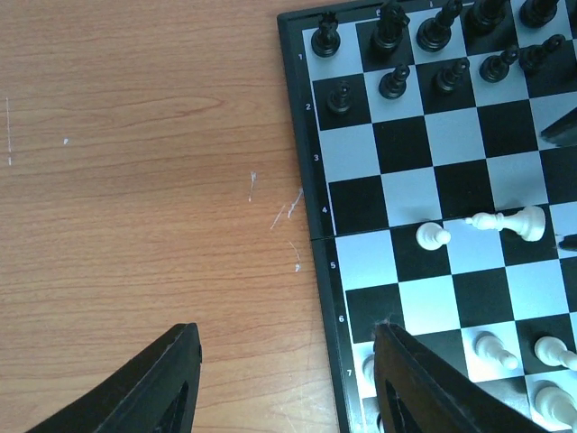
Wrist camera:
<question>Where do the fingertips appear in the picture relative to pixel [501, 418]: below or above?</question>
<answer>In the picture, the fingertips are above pixel [501, 418].</answer>
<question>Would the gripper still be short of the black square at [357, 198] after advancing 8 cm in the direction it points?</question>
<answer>Yes</answer>
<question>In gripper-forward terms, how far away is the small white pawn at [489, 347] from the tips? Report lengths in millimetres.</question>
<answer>75 mm ahead.</answer>
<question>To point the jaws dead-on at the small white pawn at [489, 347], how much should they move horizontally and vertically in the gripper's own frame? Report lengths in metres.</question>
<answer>It's 0.113 m right and 0.076 m down.</answer>
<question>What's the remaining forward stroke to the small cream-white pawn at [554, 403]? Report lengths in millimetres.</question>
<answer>Something like 60 mm.</answer>
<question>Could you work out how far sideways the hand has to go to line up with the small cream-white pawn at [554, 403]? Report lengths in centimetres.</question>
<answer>That's 14.6 cm right.</answer>
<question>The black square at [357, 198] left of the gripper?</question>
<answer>No</answer>
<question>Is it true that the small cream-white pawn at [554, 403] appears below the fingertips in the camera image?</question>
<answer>Yes.</answer>
